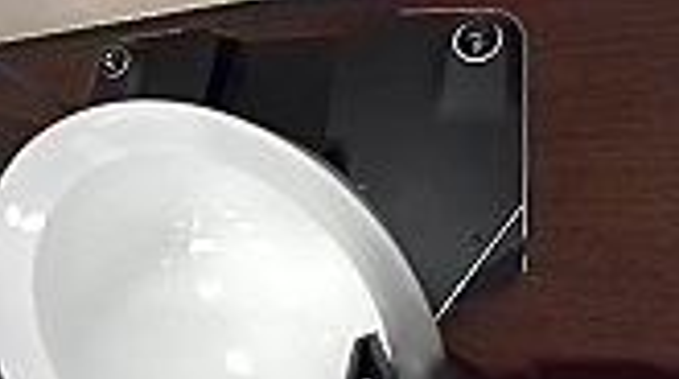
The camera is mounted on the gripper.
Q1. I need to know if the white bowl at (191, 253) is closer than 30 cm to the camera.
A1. yes

